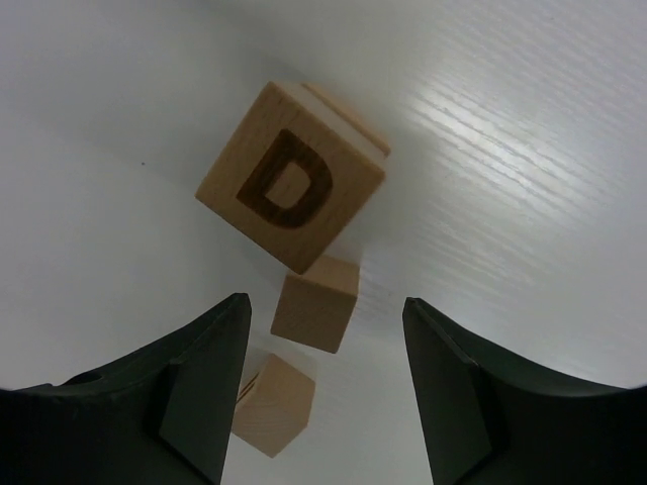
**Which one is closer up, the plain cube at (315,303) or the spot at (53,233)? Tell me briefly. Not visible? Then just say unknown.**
The plain cube at (315,303).

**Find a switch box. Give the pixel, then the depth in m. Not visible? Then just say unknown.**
unknown

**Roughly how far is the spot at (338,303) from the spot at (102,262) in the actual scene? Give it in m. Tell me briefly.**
About 0.12 m.

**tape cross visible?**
no

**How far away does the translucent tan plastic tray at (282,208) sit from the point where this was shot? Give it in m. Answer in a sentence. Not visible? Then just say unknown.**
unknown

